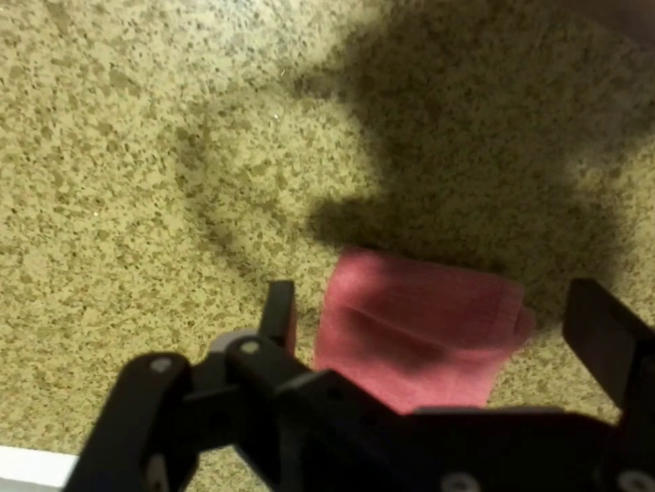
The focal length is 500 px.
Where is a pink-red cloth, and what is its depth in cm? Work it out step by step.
Pixel: (428, 322)
Edge pixels: (321, 318), (508, 355)
Apparent size = sqrt((508 - 321)**2 + (355 - 318)**2) = 191 px
Physical size ~ 12.4 cm
Depth = focal length * physical size / apparent size = 500 * 12.4 / 191 = 32.5 cm
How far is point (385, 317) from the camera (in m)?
0.324
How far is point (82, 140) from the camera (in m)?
0.291
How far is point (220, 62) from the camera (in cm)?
27.5
